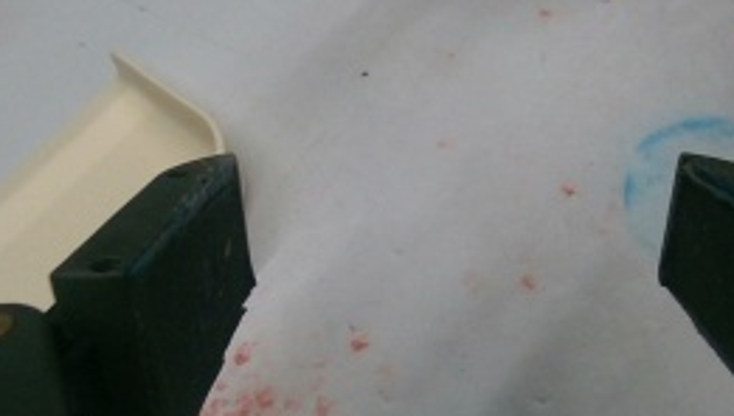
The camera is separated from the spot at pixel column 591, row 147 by 16.6 cm.
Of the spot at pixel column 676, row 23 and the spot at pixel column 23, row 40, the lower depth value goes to the spot at pixel column 676, row 23.
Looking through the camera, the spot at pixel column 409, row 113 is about 19.5 cm away.
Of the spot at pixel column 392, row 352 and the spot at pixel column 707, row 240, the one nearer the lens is the spot at pixel column 707, row 240.
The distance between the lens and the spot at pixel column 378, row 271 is 16.6 cm.
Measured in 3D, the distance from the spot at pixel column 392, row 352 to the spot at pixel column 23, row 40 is 24.0 cm.
